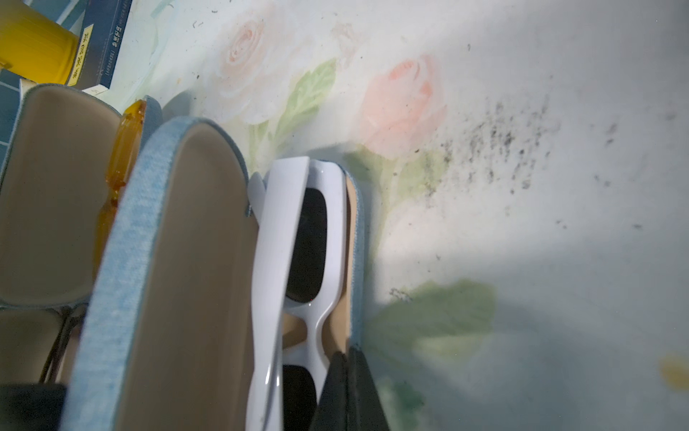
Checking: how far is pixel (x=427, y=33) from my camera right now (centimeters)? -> approximately 12.3 centimeters
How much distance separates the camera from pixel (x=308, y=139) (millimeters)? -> approximately 148 millimeters
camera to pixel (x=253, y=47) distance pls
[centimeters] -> approximately 18.9 centimeters
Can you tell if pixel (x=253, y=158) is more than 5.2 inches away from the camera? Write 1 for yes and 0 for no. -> 1
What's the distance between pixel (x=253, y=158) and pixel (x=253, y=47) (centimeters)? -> approximately 8.8 centimeters
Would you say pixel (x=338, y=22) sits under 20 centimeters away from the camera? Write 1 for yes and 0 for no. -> 1
